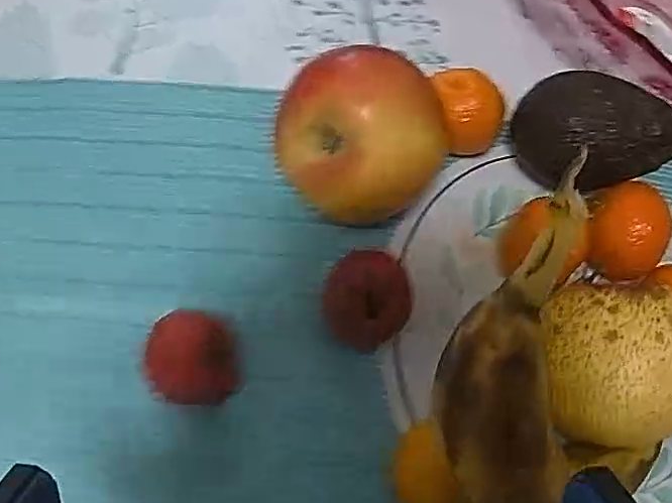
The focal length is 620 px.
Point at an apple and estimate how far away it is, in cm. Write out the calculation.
Pixel: (359, 127)
Edges: (298, 70), (420, 192)
Size in pixels = √((420 − 298)² + (192 − 70)²) = 173 px
Actual size ≈ 6.5 cm
Depth = focal length × actual size ÷ size in pixels = 620 × 6.5 ÷ 173 = 23.3 cm
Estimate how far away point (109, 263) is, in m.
0.236
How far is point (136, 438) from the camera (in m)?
0.213
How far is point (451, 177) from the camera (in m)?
0.275
